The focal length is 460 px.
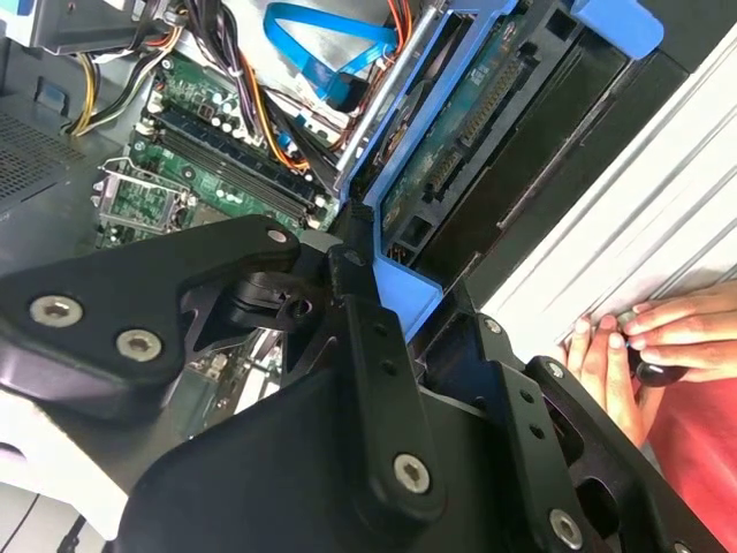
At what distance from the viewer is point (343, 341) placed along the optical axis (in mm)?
89

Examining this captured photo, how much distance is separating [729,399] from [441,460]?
0.634 meters

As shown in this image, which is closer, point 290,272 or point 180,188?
point 290,272

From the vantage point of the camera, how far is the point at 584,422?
107 mm

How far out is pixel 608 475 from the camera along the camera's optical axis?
98 millimetres

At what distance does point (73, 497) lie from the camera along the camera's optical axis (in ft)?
0.212

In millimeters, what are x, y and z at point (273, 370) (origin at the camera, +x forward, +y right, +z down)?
(492, -101, 105)

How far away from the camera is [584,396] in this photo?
0.113 metres

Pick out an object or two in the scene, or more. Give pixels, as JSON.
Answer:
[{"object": "disk", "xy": [461, 126]}]

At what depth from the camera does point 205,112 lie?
35.1 centimetres

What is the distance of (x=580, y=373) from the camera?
455 millimetres

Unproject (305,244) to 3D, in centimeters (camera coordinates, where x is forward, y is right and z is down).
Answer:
(12.2, -1.6, -0.8)

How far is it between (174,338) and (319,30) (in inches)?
13.07

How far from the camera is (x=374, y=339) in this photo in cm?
8.9

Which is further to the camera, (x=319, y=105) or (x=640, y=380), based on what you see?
(x=640, y=380)

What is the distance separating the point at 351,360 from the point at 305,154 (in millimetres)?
252

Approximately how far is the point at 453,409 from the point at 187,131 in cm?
33.0

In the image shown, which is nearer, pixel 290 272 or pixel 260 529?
pixel 260 529
